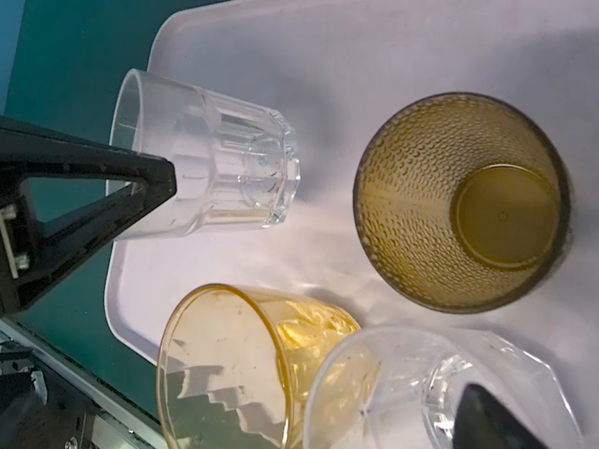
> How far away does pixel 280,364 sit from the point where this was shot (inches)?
roughly 7.8in
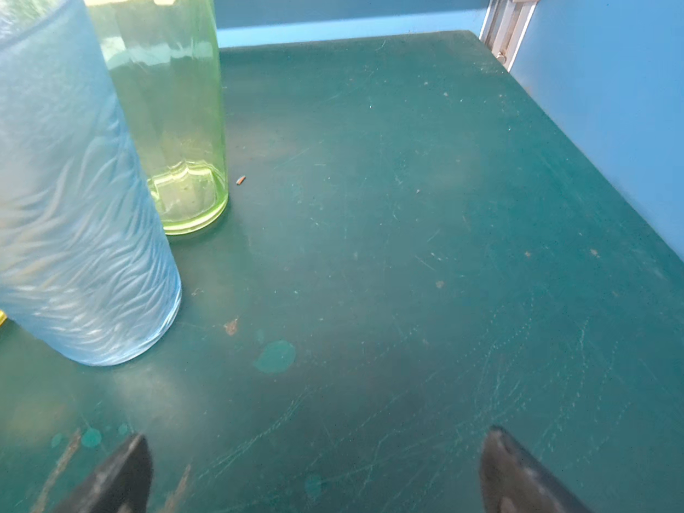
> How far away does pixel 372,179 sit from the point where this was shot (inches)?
roughly 10.5in
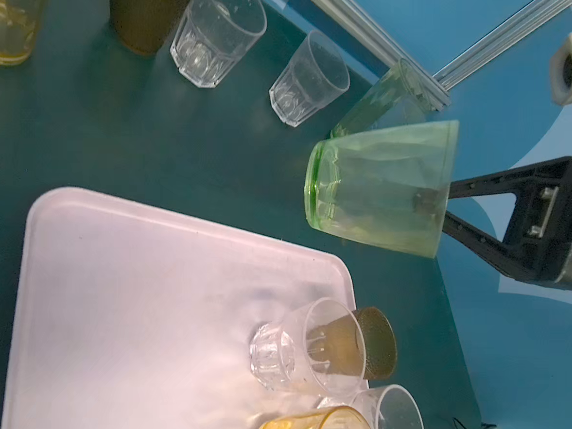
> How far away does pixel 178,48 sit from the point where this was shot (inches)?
roughly 15.4in
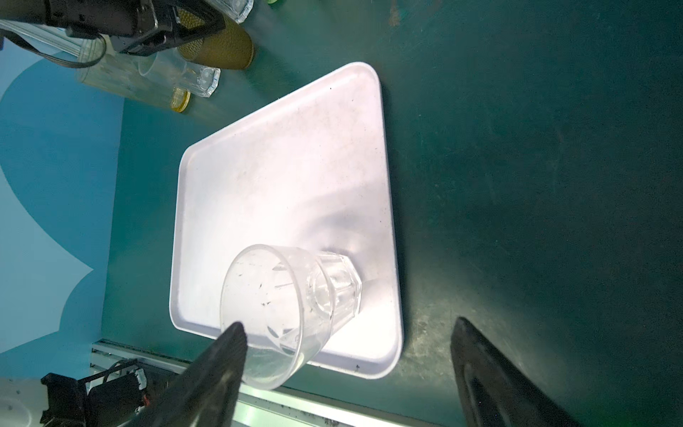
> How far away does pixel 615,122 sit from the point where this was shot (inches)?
roughly 5.8in
